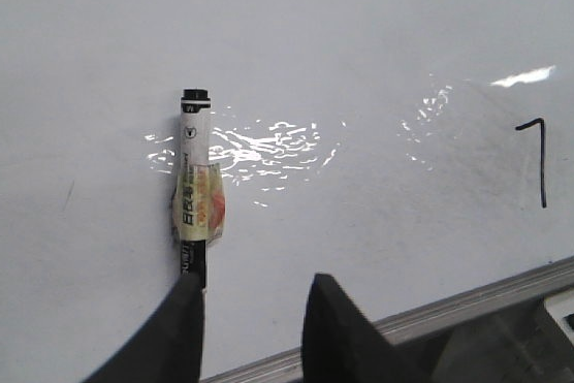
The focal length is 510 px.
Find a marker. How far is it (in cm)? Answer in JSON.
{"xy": [195, 102], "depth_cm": 25.8}
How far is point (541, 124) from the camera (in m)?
0.349
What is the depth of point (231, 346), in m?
0.305
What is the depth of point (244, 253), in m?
0.303
